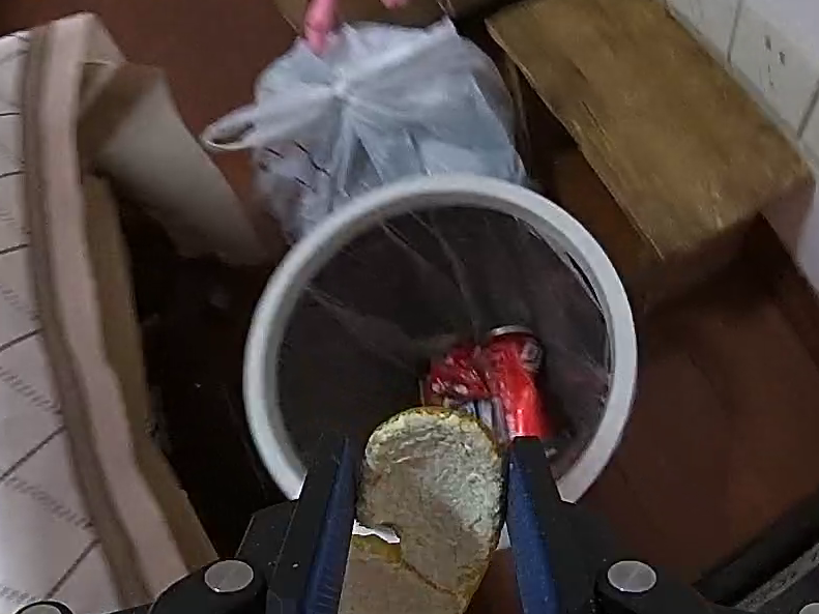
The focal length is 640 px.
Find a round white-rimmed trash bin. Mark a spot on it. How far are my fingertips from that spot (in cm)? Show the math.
Where the fingertips would meet: at (433, 469), depth ≈ 12.9 cm
Round white-rimmed trash bin: at (430, 263), depth ≈ 50.5 cm
Forward = object depth - fingertip depth = 50.5 - 12.9 = 37.6 cm
Right of the fingertips ≈ 0.0 cm
Down from the fingertips ≈ -6.0 cm
Total distance = sqrt(forward^2 + right^2 + down^2) = sqrt(37.6^2 + 0.0^2 + (-6.0)^2) = 38.1 cm
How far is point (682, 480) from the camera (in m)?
0.573
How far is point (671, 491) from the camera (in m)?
0.573
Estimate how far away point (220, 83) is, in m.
0.922
